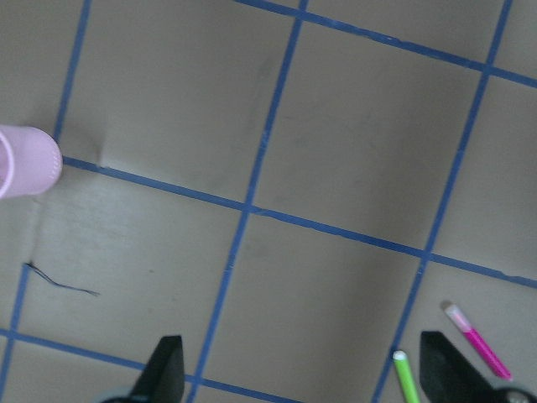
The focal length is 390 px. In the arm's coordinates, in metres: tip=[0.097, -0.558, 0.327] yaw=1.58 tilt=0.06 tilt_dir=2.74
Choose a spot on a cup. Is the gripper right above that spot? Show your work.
Cup: at (30, 155)
Spot straight below the gripper: (274, 232)
Error right in the picture ≈ -0.258 m
Error up in the picture ≈ 0.096 m
Picture right, in the arm's axes = (cos(yaw), sin(yaw)) = (cos(1.58), sin(1.58)) = (-0.009, 1.000)
Picture up, in the arm's axes = (-sin(yaw), cos(yaw)) = (-1.000, -0.009)
Move = error right × picture right + error up × picture up = -0.258 × (-0.009, 1.000) + 0.096 × (-1.000, -0.009) = (-0.094, -0.259) m
Goal = tip + move = (0.097, -0.558) + (-0.094, -0.259) = (0.003, -0.817) m
Length of the move = √((-0.094)² + (-0.259)²) = 0.276 m
Lined up (within 0.02 m)? 0.276 ≥ 0.02, so no
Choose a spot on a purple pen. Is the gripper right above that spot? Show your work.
Purple pen: at (451, 310)
Spot straight below the gripper: (274, 232)
Error right in the picture ≈ 0.227 m
Error up in the picture ≈ -0.106 m
Picture right, in the arm's axes = (cos(yaw), sin(yaw)) = (cos(1.58), sin(1.58)) = (-0.009, 1.000)
Picture up, in the arm's axes = (-sin(yaw), cos(yaw)) = (-1.000, -0.009)
Move = error right × picture right + error up × picture up = 0.227 × (-0.009, 1.000) + (-0.106) × (-1.000, -0.009) = (0.104, 0.228) m
Goal = tip + move = (0.097, -0.558) + (0.104, 0.228) = (0.201, -0.330) m
Length of the move = √(0.104² + 0.228²) = 0.251 m
Lined up (within 0.02 m)? 0.251 ≥ 0.02, so no
